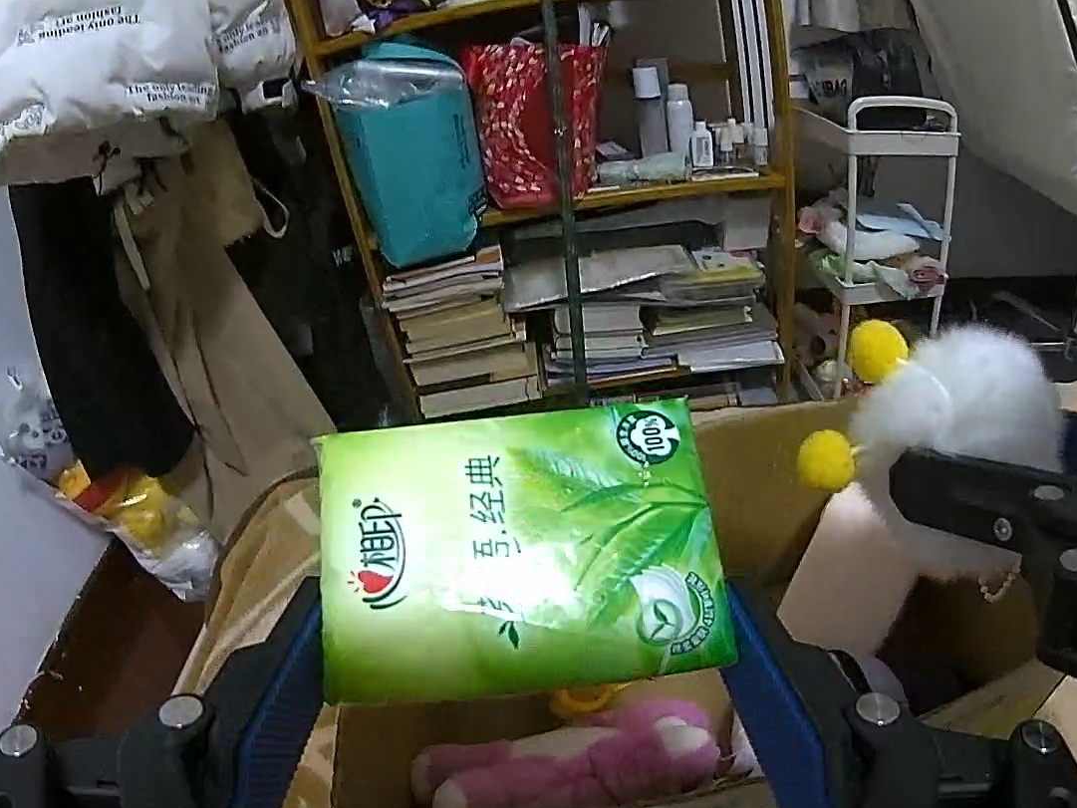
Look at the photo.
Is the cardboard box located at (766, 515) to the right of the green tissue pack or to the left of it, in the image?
right
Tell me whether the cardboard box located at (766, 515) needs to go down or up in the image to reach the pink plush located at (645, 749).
down
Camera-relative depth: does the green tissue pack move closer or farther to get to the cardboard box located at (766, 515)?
farther
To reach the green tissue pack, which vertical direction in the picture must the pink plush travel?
up
